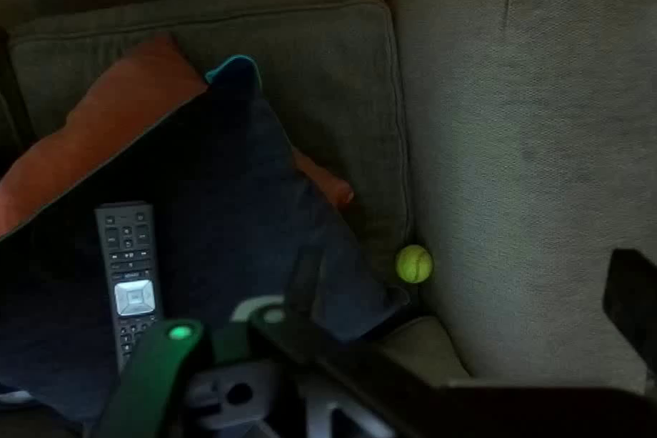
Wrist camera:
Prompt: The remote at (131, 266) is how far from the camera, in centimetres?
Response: Roughly 50 cm

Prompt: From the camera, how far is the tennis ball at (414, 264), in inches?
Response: Roughly 34 in

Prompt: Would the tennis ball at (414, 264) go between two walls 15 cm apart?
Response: Yep

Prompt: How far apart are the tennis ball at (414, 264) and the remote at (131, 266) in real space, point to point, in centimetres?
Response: Roughly 47 cm

